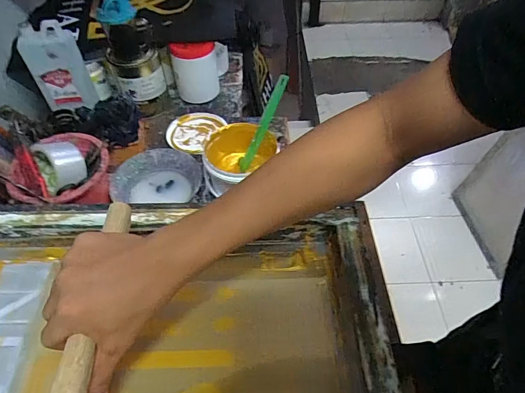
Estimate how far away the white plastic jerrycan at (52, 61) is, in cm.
81.2
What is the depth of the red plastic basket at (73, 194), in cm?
63.5
